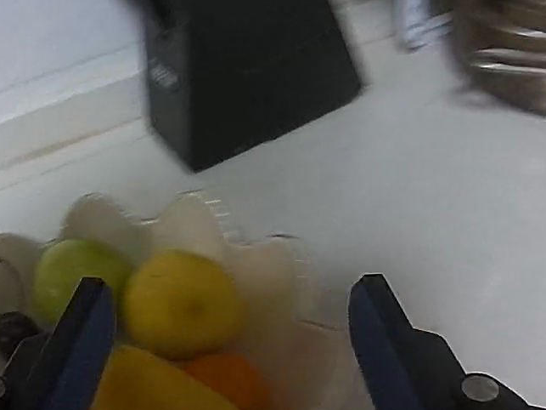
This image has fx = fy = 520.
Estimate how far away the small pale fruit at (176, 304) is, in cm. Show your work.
Physical size ≈ 5.6 cm
Endpoints: (126, 288), (243, 327)
Apparent size = √((243 − 126)² + (327 − 288)²) = 123 px
Distance from the camera = focal length × physical size / apparent size = 520 × 5.6 / 123 = 23.7 cm
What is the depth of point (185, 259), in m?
0.233
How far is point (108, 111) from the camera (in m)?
0.445
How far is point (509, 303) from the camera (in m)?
0.257
